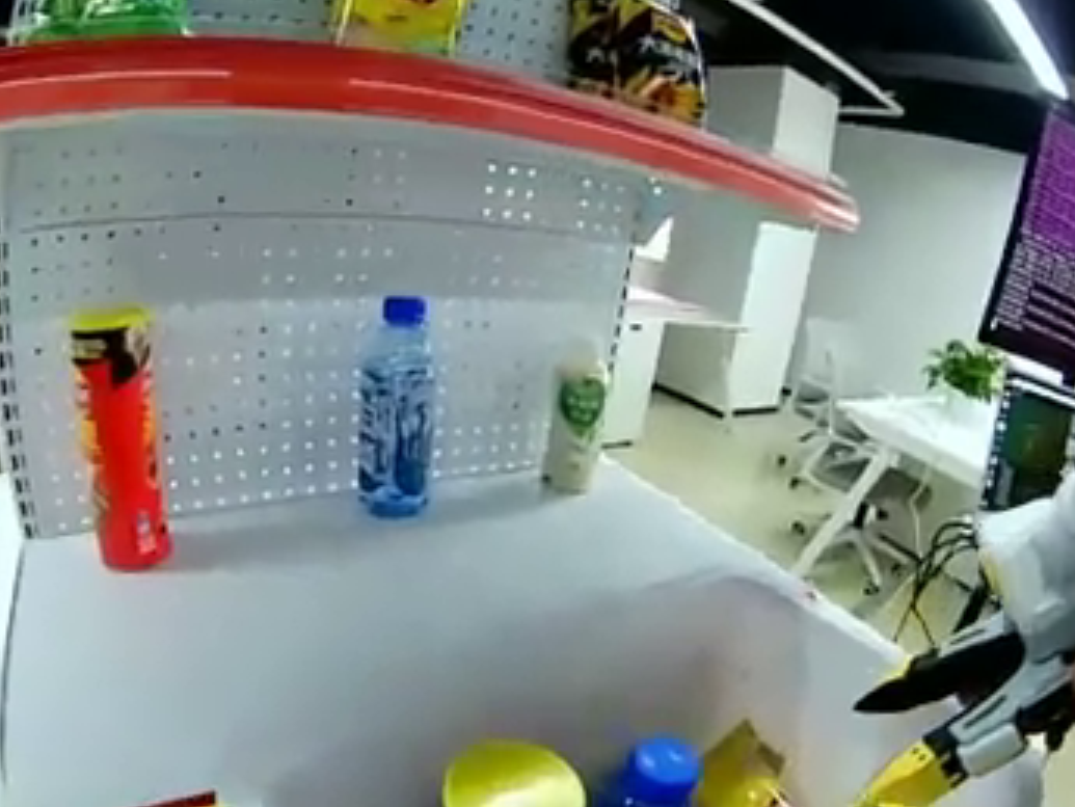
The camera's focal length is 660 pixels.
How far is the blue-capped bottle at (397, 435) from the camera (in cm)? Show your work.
True span ~ 20.4 cm
Edges: (397, 297), (397, 515)
Apparent span = 515 - 297 = 218 px
Depth = focal length * true span / apparent span = 660 * 20.4 / 218 = 61.8 cm
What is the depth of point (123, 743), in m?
0.317
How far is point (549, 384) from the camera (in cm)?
77.9
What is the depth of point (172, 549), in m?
0.508
